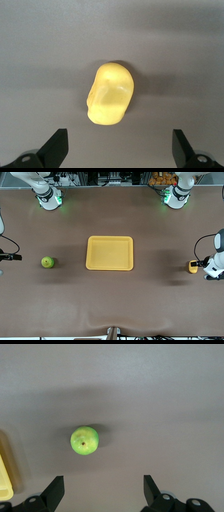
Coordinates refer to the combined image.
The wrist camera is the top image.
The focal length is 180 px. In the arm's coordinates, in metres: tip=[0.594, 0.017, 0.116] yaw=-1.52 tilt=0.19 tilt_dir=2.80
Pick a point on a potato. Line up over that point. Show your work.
Potato: at (110, 94)
Spot straight below the gripper: (127, 108)
Offset right in the picture ≈ -0.019 m
Offset up in the picture ≈ 0.022 m
Picture right, in the arm's axes = (cos(yaw), sin(yaw)) = (cos(-1.52), sin(-1.52)) = (0.051, -0.999)
Picture up, in the arm's axes = (-sin(yaw), cos(yaw)) = (0.999, 0.051)
Move = offset right × picture right + offset up × picture up = -0.019 × (0.051, -0.999) + 0.022 × (0.999, 0.051) = (0.021, 0.020) m
New position = tip + move = (0.594, 0.017) + (0.021, 0.020) = (0.615, 0.037) m
Length of the move = √(0.021² + 0.020²) = 0.029 m
Already lined up (within 0.02 m)? 0.029 ≥ 0.02, so no
